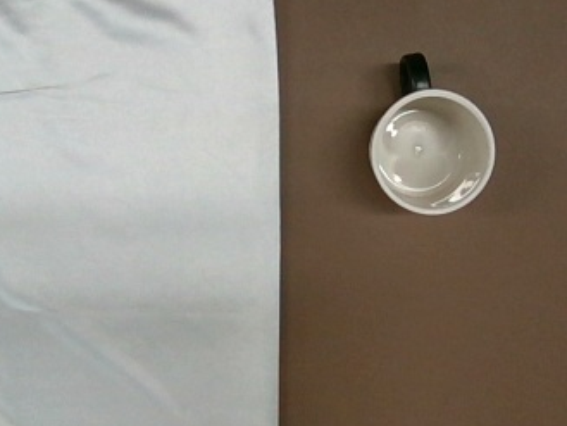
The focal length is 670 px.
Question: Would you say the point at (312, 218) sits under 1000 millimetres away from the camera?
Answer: yes

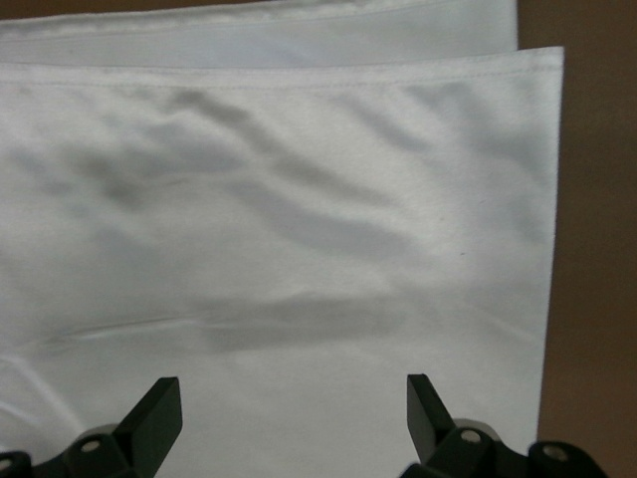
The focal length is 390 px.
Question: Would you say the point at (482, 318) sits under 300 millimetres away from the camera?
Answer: yes

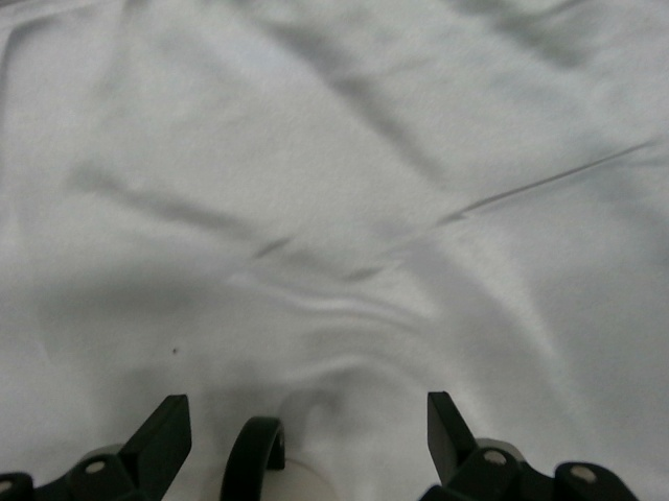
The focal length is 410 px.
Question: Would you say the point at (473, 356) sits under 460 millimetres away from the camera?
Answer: yes

